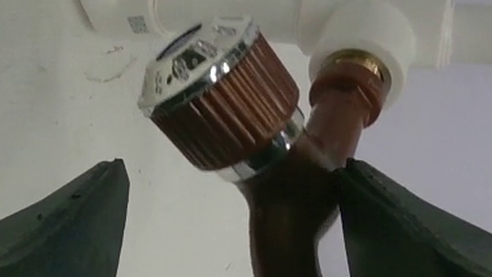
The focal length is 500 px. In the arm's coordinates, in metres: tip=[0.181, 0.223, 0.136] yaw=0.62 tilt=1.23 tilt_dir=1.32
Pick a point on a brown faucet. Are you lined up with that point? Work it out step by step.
Brown faucet: at (229, 112)
Where the gripper would land if it went straight down: (223, 161)
Gap right in the image ≈ -0.015 m
Gap up in the image ≈ 0.020 m
Image right, in the arm's axes = (cos(yaw), sin(yaw)) = (cos(0.62), sin(0.62)) = (0.814, 0.581)
Image up, in the arm's axes = (-sin(yaw), cos(yaw)) = (-0.581, 0.814)
Move = gap right · image right + gap up · image up = -0.015 · (0.814, 0.581) + 0.020 · (-0.581, 0.814) = (-0.024, 0.008) m
New position = tip + move = (0.181, 0.223) + (-0.024, 0.008) = (0.157, 0.231) m
Distance to move = √((-0.024)² + 0.008²) = 0.025 m
Lined up (within 0.02 m)? 0.025 ≥ 0.02, so no
